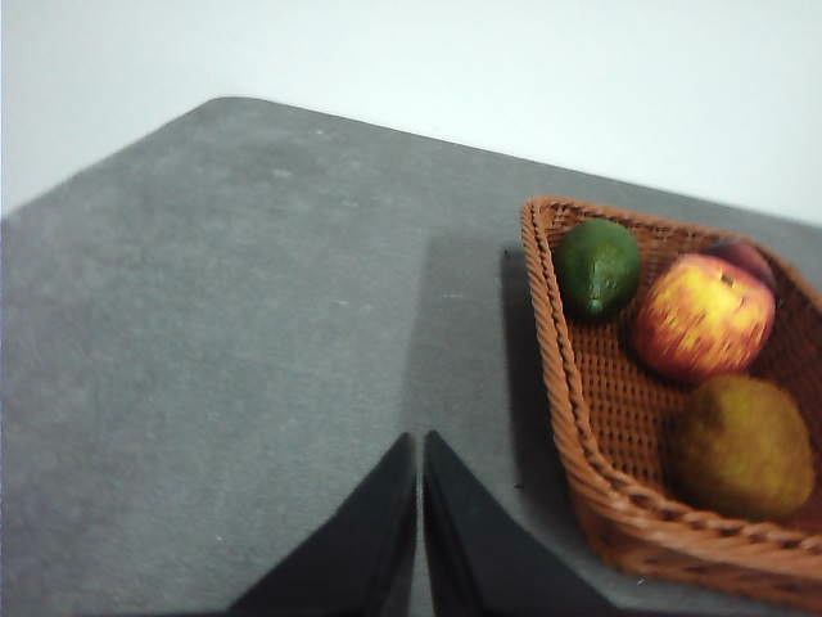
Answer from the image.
What distance is the green fruit @ (597, 256) from the robot's fingertips?
275 mm
In a straight line, how far is the apple @ (703, 321) from the fingertips?
245 mm
L/R offset to the basket @ (612, 410) from the tips?
Right 103 mm
Camera-to-basket @ (612, 410) range?
319 mm
